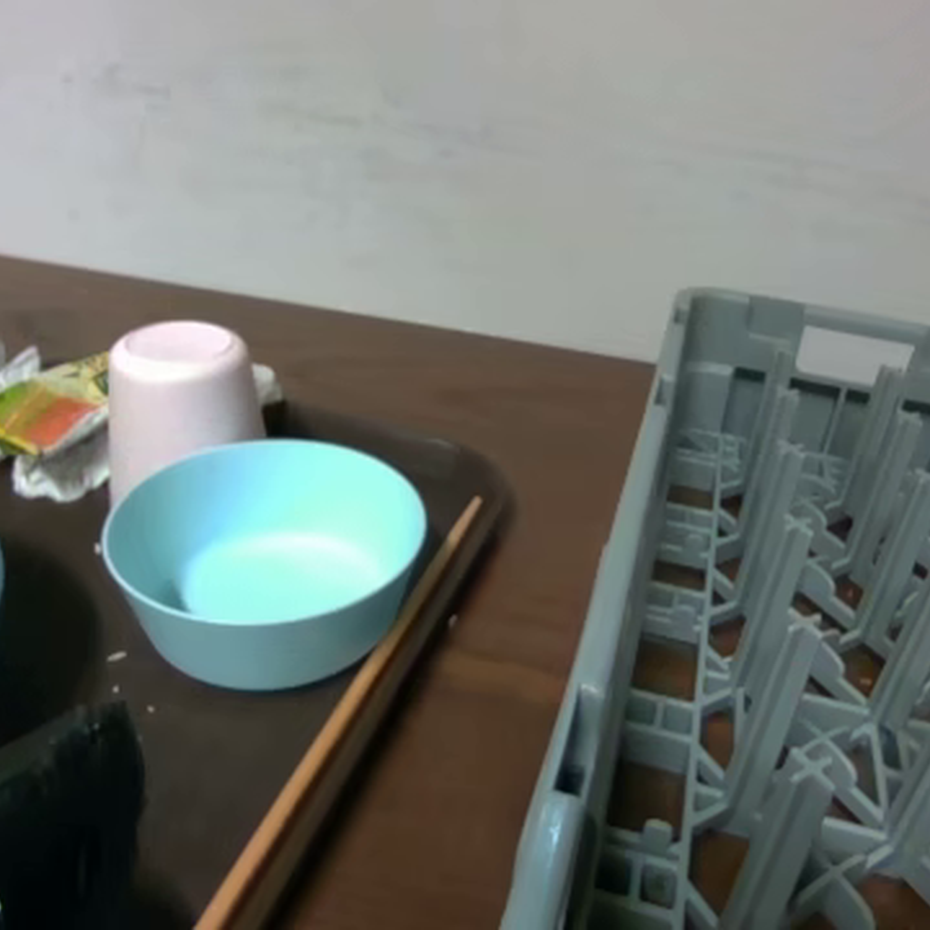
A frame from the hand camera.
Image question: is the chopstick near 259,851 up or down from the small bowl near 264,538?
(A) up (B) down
B
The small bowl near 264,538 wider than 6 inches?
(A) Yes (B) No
B
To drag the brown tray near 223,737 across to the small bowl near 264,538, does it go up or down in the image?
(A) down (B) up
B
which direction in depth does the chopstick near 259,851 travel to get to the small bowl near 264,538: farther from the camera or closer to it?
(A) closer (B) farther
B
